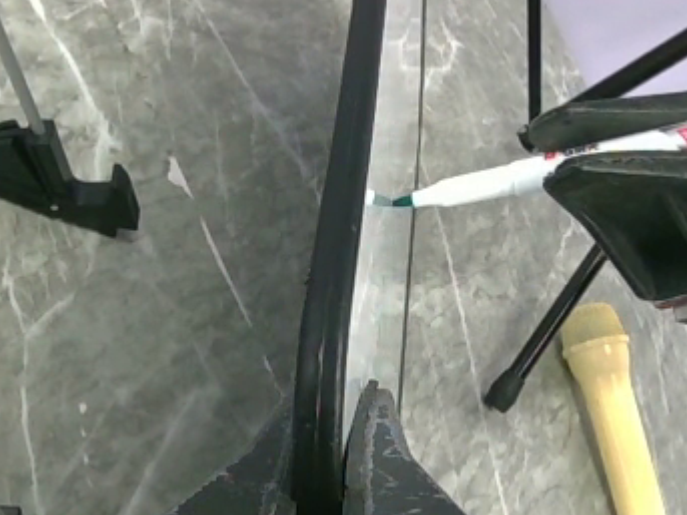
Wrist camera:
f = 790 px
What distance is the point at 585,111 from the camera at in inches? Format: JSON
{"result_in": 8}
Do you think the point at 609,315 or the point at 19,211 is closer to the camera? Format: JSON
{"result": "point at 19,211"}
Could you estimate how far the point at 615,137 is from the camera in inches? Format: JSON
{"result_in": 8}
